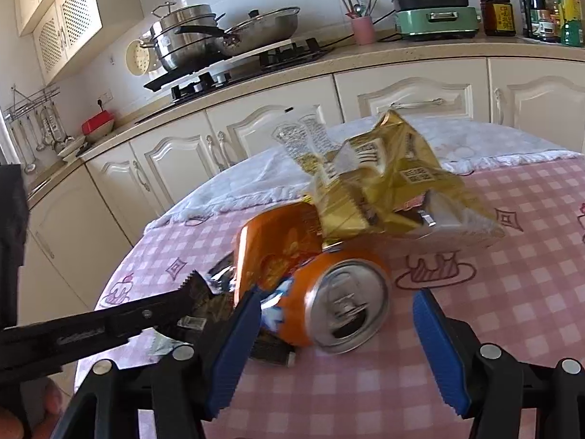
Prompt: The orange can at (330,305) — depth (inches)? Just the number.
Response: 5.6

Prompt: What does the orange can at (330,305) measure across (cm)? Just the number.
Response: 6.6

